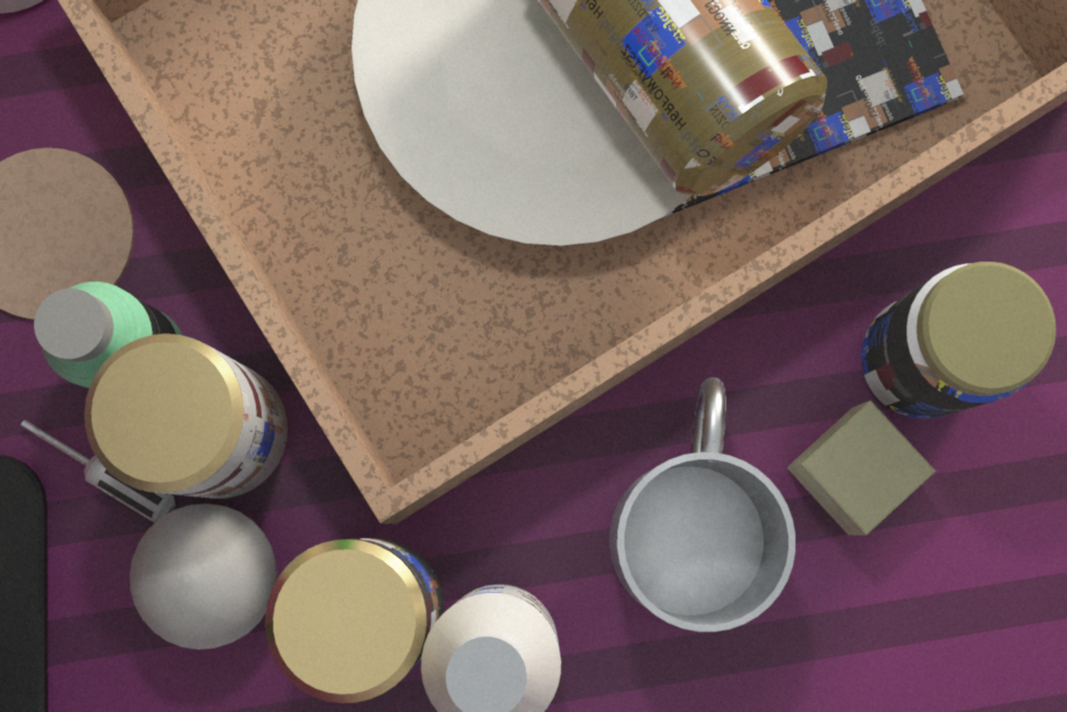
[request] How much distance lies between the spot at pixel column 234, row 312 and the jar at pixel column 959, row 341, point to point in centimeters? Round it.
[reply] 35
[request] how far is it the can at pixel column 184, row 419 to the cube at pixel column 861, row 469
[centimeters] Round it.
[reply] 30
[request] Camera distance of the spot at pixel column 285, row 13 in centimeters? Round it.
[reply] 78
[request] 40 cm — is the ball at pixel column 202, row 576 closer than that to the camera? Answer yes or no.
[reply] no
[request] Has the can at pixel column 184, row 419 got more than 100 cm of space between it and the camera? Answer yes or no.
[reply] no
[request] Can you estimate how far the ball at pixel column 202, row 576 is from the spot at pixel column 285, row 13 in centimeters? Round it.
[reply] 29
